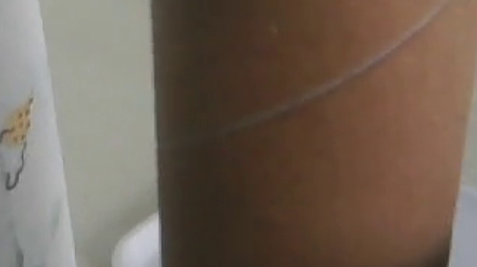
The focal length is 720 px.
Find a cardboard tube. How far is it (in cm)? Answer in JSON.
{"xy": [320, 9], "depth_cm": 8.5}
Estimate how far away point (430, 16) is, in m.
0.088
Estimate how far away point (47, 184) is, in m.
0.230
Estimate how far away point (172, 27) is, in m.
0.097
